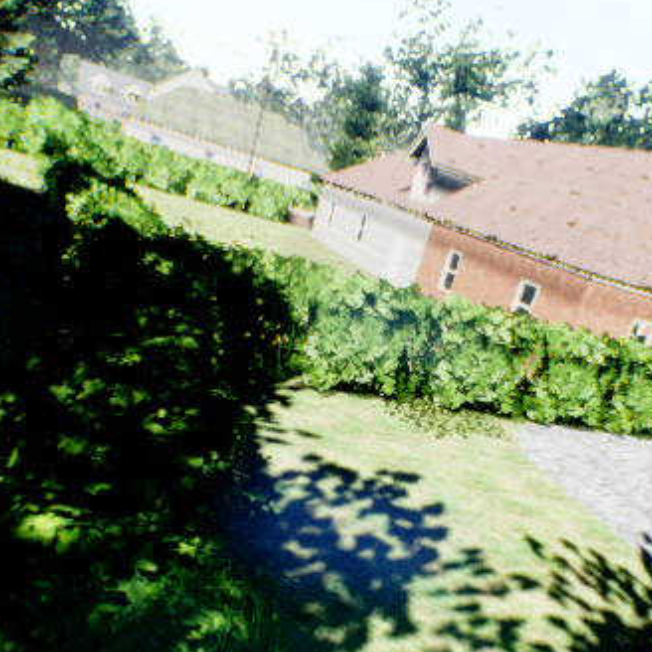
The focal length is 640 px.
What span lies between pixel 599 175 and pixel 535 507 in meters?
17.5

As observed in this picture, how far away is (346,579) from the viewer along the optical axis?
649cm

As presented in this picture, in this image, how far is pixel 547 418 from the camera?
49.1 feet

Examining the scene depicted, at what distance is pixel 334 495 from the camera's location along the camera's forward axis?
8276 millimetres

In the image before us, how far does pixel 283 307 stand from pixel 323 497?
426 centimetres

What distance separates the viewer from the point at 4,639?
2168 millimetres

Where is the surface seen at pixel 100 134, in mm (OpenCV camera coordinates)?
(-17621, -14722, 54488)

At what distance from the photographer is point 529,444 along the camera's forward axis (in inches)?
497

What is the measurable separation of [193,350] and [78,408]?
62.7 inches

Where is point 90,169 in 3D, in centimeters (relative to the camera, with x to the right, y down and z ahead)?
(-539, -349, 1585)

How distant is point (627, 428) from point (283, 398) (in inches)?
348

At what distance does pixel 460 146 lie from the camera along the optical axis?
2847cm

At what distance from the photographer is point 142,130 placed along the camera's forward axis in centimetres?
6395

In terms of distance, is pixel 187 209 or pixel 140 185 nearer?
pixel 187 209

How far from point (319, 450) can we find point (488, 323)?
5.03m

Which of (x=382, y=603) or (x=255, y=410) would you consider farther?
(x=255, y=410)

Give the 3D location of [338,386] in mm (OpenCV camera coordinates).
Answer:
(275, 1271, 12954)

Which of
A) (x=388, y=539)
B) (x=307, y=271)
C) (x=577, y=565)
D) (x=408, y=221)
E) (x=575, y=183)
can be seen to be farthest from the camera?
(x=408, y=221)

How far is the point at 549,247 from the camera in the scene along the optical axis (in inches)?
785

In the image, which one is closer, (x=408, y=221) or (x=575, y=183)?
(x=575, y=183)

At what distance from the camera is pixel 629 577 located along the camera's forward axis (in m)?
8.11

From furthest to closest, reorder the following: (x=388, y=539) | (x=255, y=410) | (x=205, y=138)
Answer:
(x=205, y=138) > (x=255, y=410) > (x=388, y=539)

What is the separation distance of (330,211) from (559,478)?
29.8 meters
